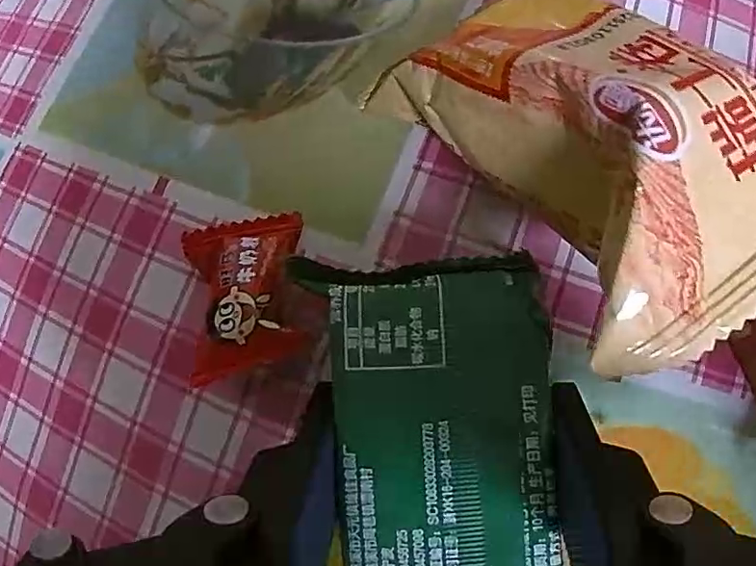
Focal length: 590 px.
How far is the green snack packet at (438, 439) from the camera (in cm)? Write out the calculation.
Physical span ≈ 3.8 cm
Endpoints: (340, 450), (551, 428)
Apparent span = √((551 - 340)² + (450 - 428)²) = 212 px
Depth = focal length · physical span / apparent span = 590 · 3.8 / 212 = 10.6 cm
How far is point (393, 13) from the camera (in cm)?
15.9
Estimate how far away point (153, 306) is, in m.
0.135
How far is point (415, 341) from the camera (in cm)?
10.7
